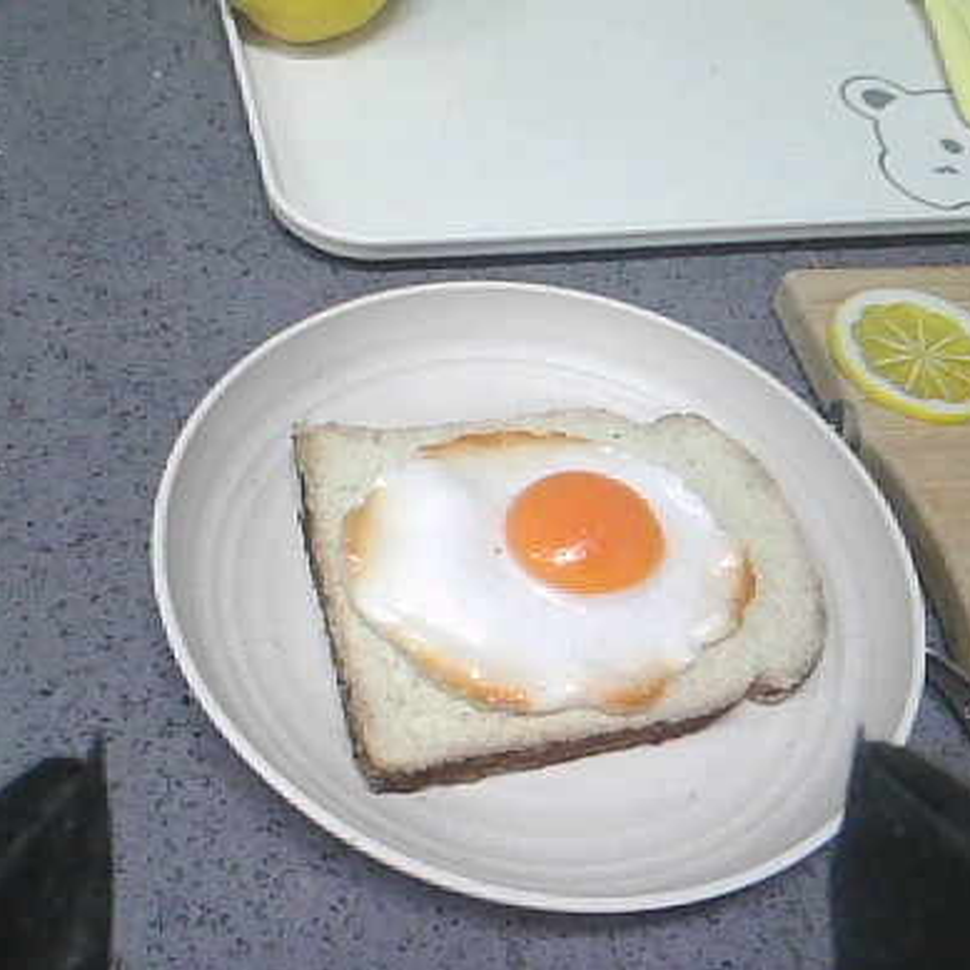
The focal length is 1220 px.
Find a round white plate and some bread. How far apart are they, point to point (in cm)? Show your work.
Round white plate: at (696, 816), depth ≈ 29.5 cm
Bread: at (420, 734), depth ≈ 28.3 cm
Difference in the image plane ≈ 7.0 cm
Depth difference = 29.5 − 28.3 = 1.2 cm
Straight-line distance = √(difference in the image plane² + depth difference²) = √(7.0² + 1.2²) = 7.1 cm
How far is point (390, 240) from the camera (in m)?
0.403
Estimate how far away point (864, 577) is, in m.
0.337
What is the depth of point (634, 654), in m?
0.301
